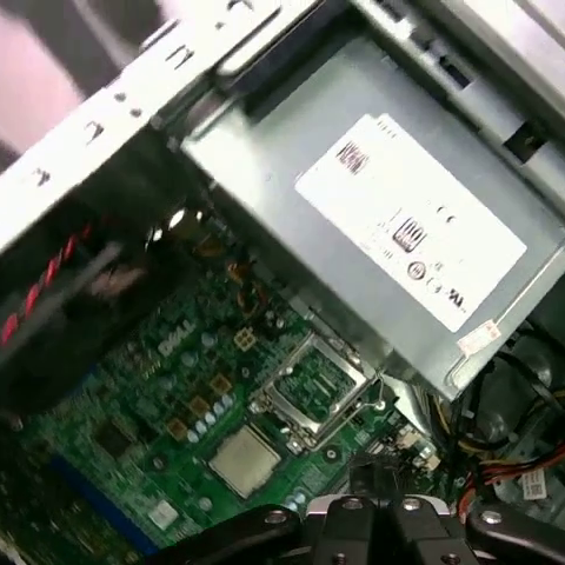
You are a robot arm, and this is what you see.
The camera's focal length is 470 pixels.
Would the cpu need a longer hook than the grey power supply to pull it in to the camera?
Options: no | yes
yes
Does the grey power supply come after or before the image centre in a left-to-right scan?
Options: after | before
after
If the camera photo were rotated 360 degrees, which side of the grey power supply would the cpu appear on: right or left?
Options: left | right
left
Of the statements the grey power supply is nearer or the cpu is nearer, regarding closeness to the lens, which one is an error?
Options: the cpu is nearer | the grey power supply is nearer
the cpu is nearer
